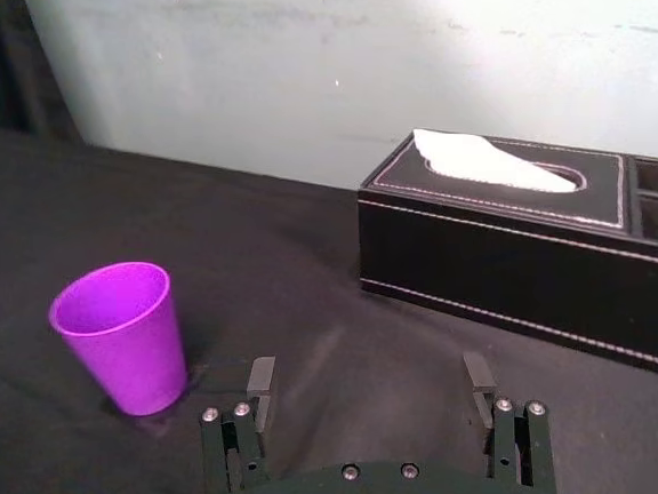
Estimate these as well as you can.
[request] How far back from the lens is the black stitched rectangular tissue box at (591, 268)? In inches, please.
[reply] roughly 10.7 in
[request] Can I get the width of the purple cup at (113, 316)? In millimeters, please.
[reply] roughly 57 mm
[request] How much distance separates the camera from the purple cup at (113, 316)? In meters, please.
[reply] roughly 0.293 m
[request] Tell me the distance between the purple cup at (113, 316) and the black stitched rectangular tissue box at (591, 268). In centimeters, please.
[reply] roughly 30.3 cm
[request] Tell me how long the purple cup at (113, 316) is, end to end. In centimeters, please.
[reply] roughly 9.4 cm
